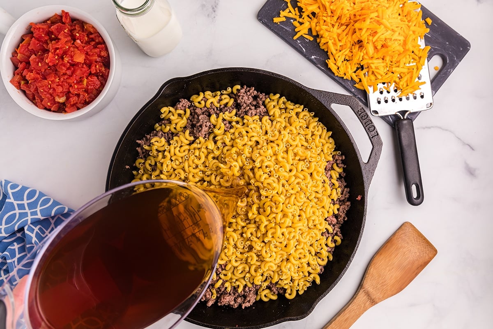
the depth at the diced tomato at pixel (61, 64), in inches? Roughly 25 in.
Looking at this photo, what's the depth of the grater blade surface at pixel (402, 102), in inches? Roughly 27 in.
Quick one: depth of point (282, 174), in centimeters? Roughly 61 cm.
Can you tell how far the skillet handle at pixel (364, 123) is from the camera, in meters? Roughly 0.67 m.
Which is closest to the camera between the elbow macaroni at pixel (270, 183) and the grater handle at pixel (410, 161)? The elbow macaroni.
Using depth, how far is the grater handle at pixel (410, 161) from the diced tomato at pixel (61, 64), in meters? Roughly 0.43 m.
